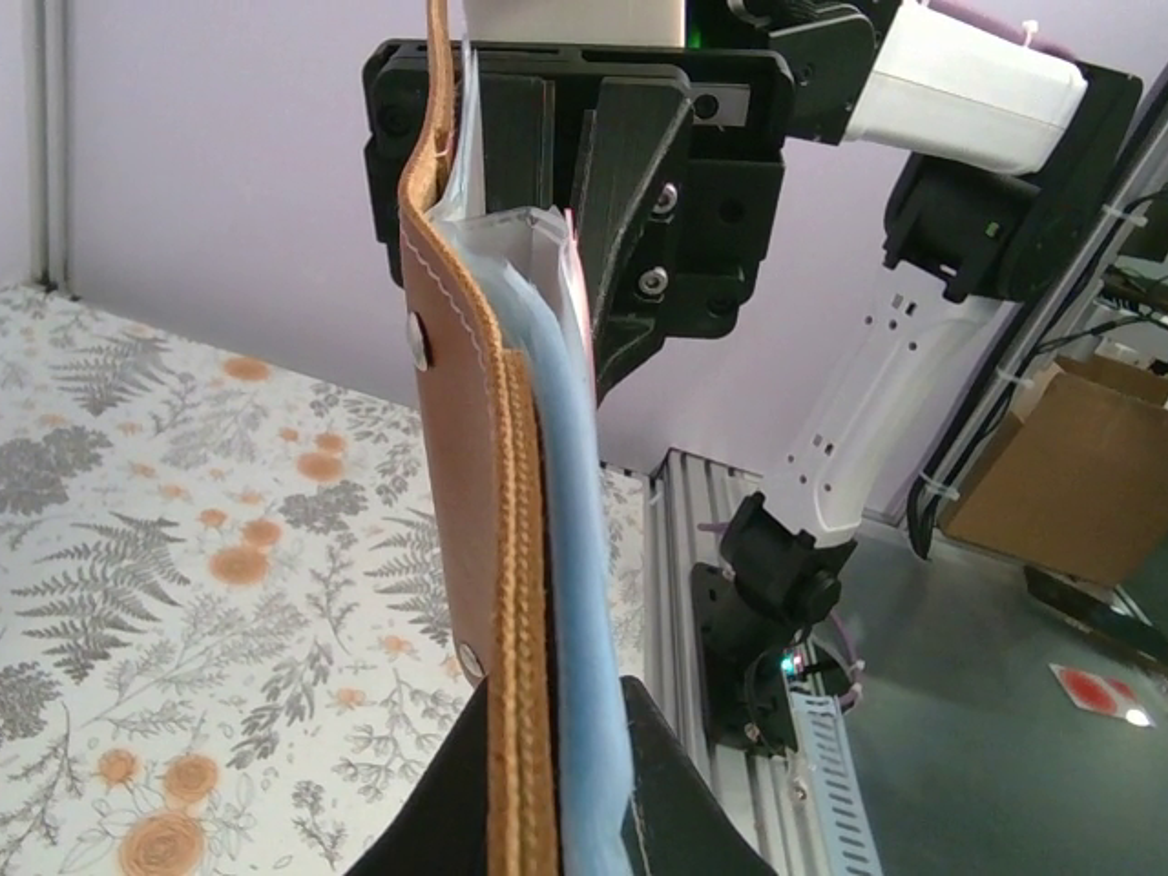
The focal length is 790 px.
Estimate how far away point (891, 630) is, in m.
0.754
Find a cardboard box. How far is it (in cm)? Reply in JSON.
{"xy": [1095, 466], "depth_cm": 87.2}
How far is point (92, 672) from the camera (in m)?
0.473
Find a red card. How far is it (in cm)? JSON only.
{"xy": [1101, 694], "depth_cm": 76.1}
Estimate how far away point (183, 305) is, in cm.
88.5
